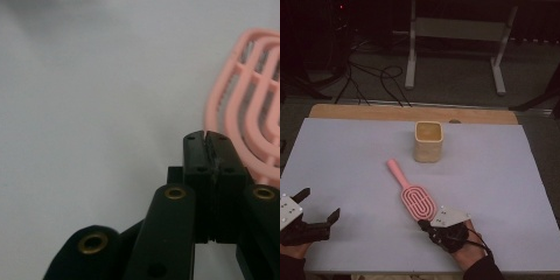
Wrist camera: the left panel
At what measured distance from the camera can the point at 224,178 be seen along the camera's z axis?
71 millimetres

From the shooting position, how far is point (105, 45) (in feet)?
0.668

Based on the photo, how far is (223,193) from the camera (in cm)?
7.2

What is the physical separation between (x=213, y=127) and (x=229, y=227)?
1.62 inches

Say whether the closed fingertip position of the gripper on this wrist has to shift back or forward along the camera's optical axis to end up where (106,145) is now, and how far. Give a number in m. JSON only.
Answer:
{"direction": "forward", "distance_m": 0.040}

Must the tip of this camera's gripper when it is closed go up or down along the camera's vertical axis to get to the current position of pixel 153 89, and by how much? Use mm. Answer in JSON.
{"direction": "up", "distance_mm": 40}

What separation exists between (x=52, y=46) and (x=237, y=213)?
0.192m

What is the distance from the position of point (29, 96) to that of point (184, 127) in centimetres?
10.4

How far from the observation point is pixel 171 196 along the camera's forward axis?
0.071 m

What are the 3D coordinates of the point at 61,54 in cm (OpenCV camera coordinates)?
(-5.8, -6.4, 20.1)

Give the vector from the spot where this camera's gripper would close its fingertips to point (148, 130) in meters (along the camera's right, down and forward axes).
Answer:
(-0.021, -0.012, 0.042)

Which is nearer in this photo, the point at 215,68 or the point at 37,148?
the point at 37,148

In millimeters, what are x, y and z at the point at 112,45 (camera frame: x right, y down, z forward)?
(-21, -74, 203)

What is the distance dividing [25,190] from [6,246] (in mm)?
27

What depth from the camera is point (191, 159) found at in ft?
0.271

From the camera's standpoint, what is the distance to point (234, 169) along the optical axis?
7.2 centimetres

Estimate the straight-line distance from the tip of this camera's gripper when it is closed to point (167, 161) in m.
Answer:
0.032

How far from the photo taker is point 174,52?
0.192 metres

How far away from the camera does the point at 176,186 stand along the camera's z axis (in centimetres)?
7.4

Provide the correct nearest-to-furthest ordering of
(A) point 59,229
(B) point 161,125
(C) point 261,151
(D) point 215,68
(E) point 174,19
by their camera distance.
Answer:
(C) point 261,151 < (A) point 59,229 < (B) point 161,125 < (D) point 215,68 < (E) point 174,19

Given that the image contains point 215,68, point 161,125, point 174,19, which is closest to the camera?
point 161,125

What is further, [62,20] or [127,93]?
[62,20]

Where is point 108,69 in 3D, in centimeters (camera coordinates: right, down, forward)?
(-2.1, -5.0, 18.7)

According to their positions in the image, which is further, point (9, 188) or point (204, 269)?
point (9, 188)

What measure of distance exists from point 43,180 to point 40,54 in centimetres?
10.8

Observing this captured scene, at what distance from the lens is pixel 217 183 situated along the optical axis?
0.237 ft

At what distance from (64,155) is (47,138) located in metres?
0.018
